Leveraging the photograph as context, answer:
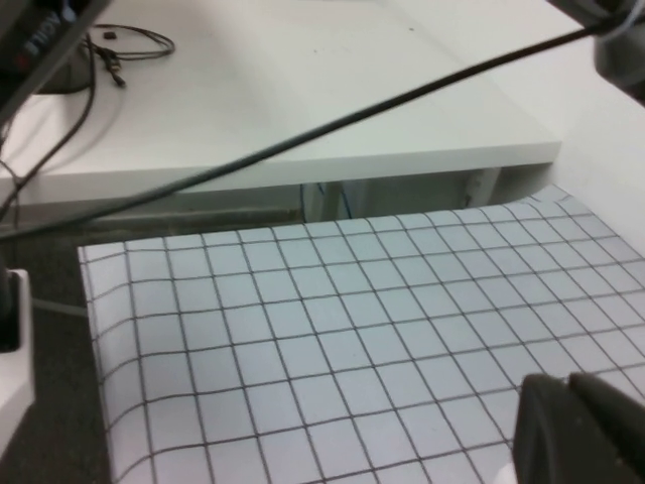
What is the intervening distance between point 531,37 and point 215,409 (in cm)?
74.9

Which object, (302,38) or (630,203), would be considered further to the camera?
(302,38)

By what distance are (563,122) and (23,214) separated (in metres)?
0.72

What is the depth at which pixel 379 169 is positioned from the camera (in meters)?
0.82

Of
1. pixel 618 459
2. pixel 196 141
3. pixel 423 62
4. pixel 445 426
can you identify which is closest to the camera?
pixel 618 459

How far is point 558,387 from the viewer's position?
104 millimetres

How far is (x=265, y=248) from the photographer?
657 mm

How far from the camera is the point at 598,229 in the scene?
76.8cm

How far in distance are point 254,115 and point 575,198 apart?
0.45m

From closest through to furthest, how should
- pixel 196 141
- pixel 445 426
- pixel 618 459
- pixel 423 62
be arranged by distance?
pixel 618 459, pixel 445 426, pixel 196 141, pixel 423 62

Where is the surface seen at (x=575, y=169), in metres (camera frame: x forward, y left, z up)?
(0.852, -0.363, 0.110)

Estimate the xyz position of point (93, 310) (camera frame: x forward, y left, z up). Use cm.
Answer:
(55.6, 20.1, -5.6)

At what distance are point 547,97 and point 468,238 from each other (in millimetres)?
328

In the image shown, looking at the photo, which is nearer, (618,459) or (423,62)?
(618,459)

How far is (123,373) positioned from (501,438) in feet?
1.05

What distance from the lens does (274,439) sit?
0.48 metres

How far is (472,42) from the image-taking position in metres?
1.07

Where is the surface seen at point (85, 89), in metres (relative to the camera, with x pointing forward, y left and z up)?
(0.800, 0.299, 0.208)

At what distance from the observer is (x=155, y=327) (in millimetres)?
551

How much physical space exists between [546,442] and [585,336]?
585 millimetres

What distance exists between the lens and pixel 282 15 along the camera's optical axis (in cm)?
114.2

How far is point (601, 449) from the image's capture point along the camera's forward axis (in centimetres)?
8.5

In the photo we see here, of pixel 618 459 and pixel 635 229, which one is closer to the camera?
pixel 618 459
